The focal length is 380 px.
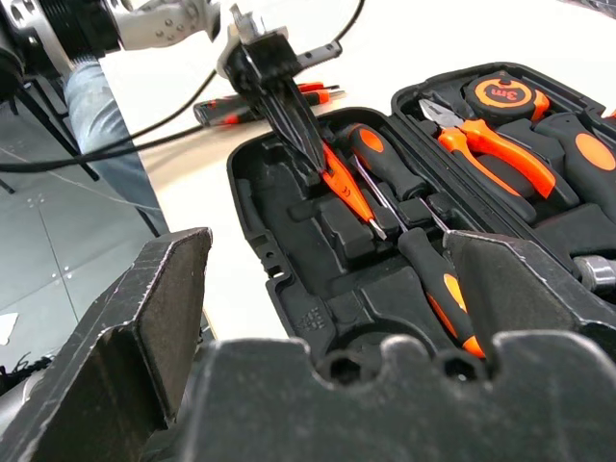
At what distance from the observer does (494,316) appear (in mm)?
80

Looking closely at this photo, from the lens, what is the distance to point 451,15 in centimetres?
50.0

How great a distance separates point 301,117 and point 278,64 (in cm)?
4.3

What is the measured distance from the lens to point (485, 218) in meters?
0.24

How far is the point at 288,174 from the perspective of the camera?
0.31 metres

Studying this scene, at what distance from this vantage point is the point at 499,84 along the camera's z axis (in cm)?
33.2

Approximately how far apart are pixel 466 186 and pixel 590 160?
88 millimetres

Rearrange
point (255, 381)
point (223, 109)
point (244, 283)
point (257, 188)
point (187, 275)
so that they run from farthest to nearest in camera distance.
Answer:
point (223, 109)
point (257, 188)
point (244, 283)
point (187, 275)
point (255, 381)

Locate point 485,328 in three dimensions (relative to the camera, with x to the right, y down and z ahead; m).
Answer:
(0.039, 0.022, 0.084)

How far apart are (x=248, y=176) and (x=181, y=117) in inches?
5.67

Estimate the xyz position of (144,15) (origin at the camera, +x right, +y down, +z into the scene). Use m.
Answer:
(-0.120, -0.160, 0.287)

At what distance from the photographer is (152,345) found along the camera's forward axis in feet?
0.20

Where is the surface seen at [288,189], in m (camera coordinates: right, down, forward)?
(-0.013, -0.031, 0.302)

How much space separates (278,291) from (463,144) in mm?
178

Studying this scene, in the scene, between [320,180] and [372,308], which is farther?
[320,180]

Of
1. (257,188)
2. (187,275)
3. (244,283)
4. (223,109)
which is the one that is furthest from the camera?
(223,109)

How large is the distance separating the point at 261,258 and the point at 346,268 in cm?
5.5

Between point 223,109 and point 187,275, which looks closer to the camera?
point 187,275

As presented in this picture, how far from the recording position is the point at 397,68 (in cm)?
42.2

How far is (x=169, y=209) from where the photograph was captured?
0.31 meters

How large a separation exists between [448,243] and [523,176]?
209 millimetres

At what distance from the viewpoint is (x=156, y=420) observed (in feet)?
0.22

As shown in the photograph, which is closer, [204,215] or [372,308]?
[372,308]
